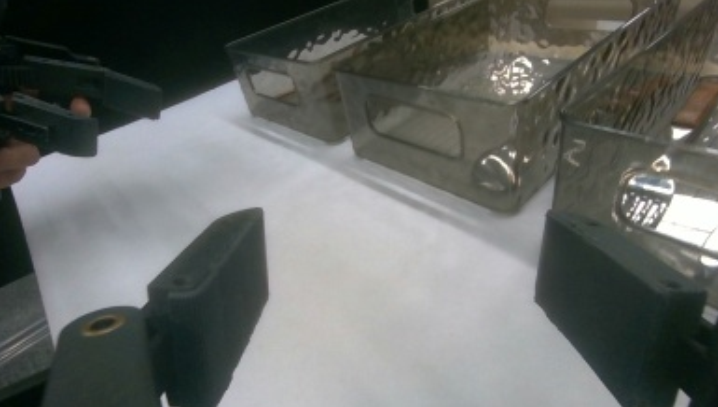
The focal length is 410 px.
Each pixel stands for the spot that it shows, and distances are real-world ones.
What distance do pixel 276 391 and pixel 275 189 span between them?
17.4 centimetres

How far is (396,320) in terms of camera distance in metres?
0.21

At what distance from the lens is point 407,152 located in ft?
0.95

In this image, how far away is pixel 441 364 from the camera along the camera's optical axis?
18.5 cm

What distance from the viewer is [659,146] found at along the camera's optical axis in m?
0.16

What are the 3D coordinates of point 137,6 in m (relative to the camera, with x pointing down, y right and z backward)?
(-0.344, -0.388, -0.711)

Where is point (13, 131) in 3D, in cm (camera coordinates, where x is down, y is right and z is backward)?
(-3.9, -18.8, -22.2)

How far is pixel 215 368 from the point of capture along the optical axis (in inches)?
2.72

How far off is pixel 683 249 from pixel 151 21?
2.746 ft

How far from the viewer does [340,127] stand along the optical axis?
1.191 ft

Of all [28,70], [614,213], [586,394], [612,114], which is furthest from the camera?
[28,70]

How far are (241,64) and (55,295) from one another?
258mm

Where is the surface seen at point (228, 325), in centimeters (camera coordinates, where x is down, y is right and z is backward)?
(2.2, -2.4, -7.4)

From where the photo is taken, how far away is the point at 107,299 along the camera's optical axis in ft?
0.85

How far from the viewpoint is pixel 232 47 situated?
415 mm

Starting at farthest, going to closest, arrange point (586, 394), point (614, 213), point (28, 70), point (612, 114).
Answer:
point (28, 70) → point (612, 114) → point (614, 213) → point (586, 394)

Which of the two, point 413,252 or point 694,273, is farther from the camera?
point 413,252

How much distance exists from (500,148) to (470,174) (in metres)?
0.03

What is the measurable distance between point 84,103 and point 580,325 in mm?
326

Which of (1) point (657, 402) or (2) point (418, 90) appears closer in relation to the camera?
(1) point (657, 402)

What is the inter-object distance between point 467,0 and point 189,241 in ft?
1.18

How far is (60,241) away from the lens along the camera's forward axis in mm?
323
